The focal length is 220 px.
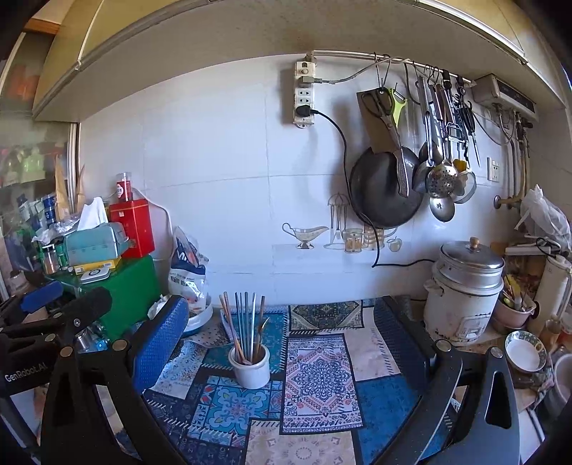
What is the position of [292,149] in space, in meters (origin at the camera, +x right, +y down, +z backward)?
(0.035, -0.239, -0.574)

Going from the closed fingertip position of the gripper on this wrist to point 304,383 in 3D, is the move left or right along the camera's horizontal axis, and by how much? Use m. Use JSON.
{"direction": "right", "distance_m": 0.058}

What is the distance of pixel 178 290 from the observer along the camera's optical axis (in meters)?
0.595

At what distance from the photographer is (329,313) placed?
2.218ft

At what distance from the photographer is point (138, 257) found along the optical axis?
617 millimetres

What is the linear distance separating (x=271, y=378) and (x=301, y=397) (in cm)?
9.4

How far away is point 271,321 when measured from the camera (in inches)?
27.49

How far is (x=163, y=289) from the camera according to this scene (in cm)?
71.7

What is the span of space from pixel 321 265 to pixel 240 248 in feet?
0.832

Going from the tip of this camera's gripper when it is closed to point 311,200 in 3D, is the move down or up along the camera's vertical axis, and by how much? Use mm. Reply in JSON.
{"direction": "up", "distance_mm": 136}

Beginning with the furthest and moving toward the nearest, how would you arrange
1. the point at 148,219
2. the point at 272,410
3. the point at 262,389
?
the point at 148,219 → the point at 262,389 → the point at 272,410

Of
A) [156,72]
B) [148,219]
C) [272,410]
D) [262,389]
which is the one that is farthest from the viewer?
[148,219]

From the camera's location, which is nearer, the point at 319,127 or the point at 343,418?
the point at 343,418

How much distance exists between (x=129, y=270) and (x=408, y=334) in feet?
2.243

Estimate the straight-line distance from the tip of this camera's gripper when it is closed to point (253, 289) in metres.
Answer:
0.592

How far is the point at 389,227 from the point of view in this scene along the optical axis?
0.563 m

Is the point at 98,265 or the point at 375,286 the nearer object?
the point at 98,265

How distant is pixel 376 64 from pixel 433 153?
10.81 inches

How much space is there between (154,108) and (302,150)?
0.521 m

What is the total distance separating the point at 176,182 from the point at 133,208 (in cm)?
16.4

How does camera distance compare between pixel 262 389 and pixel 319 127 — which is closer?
pixel 262 389

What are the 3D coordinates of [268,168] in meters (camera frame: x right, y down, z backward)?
(-0.031, -0.189, -0.596)

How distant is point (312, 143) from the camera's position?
56.5 centimetres

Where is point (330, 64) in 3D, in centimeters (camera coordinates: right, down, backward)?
(14.7, -49.6, -48.2)

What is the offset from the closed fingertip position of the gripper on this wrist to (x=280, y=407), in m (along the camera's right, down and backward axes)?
(0.002, 0.336, -0.248)

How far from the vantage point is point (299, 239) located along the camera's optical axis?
2.105ft

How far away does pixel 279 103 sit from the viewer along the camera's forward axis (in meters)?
0.540
